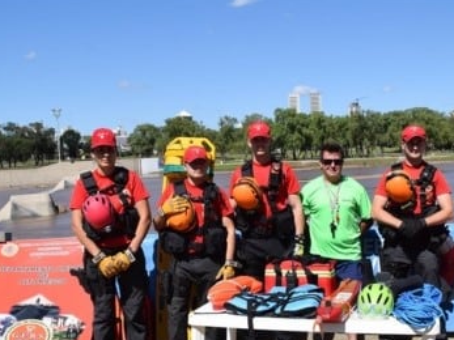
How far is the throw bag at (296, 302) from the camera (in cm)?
439.1
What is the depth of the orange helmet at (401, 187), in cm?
507.4
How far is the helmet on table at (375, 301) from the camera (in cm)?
433.6
